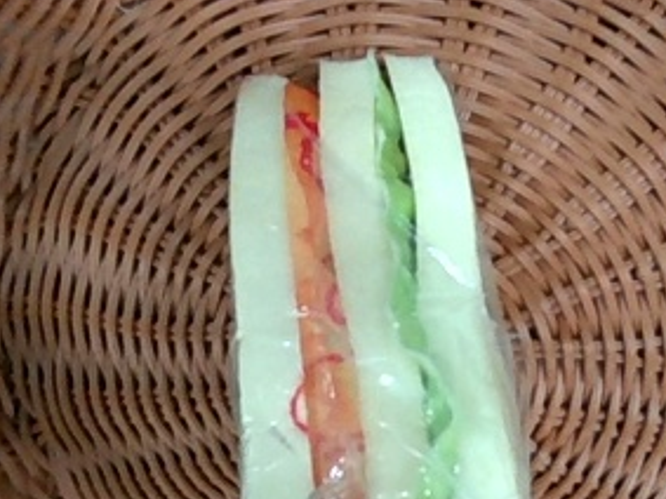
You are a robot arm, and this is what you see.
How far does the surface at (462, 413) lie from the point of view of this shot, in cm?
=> 15.8 centimeters
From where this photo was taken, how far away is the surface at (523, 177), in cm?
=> 22.4 centimeters
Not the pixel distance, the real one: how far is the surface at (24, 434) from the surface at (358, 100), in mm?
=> 142 millimeters
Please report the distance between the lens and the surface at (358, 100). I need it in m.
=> 0.197 meters
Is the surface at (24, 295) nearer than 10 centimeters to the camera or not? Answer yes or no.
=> No
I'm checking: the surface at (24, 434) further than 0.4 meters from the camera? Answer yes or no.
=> No
